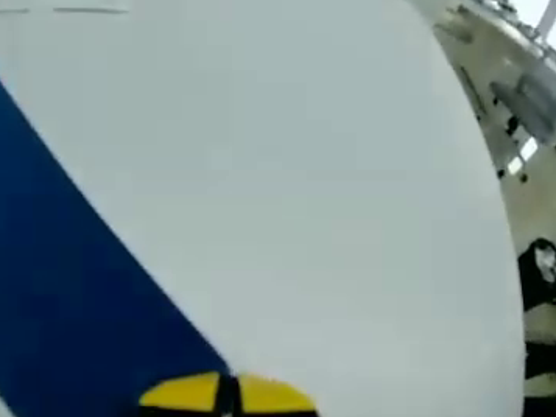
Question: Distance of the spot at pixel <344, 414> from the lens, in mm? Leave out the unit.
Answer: 123

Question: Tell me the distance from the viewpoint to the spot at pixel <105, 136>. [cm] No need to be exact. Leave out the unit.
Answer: 18

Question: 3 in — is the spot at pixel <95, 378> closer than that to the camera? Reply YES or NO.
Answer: NO

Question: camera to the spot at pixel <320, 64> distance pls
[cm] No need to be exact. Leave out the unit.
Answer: 29

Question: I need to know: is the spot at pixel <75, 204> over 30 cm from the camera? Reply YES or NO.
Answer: NO

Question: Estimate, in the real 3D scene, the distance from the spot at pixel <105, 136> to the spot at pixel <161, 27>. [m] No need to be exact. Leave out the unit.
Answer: 0.17

